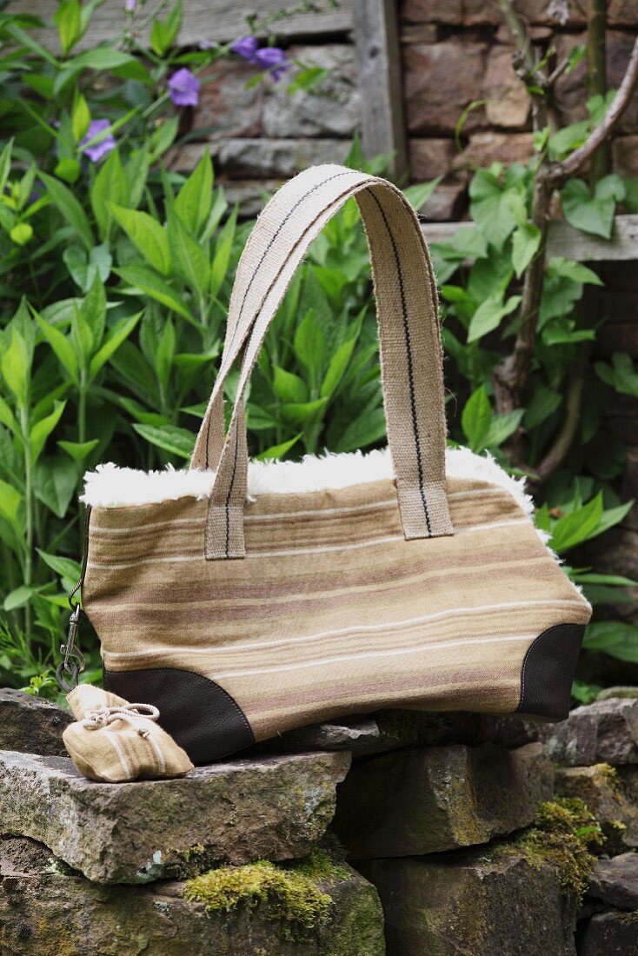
<question>What's the z-distance of the metal clasp from the camera?</question>
<answer>About 4.6 feet from the camera.</answer>
<question>how far away is the small drawstring pouch from the camera in this shot</question>
<answer>It's about 4.2 feet away.</answer>
<question>Taking depth into account, what's the distance between the small drawstring pouch at 120,739 and the weathered rock at 439,799?</question>
<answer>Around 1.1 feet, point to point.</answer>
<question>From where this photo was taken, how far away is the weathered rock at 439,799?</question>
<answer>The weathered rock at 439,799 sits about 4.7 feet away.</answer>
<question>Is the striped fabric handbag at 326,537 in excess of 10 feet from the lens? (yes/no)</question>
<answer>No</answer>
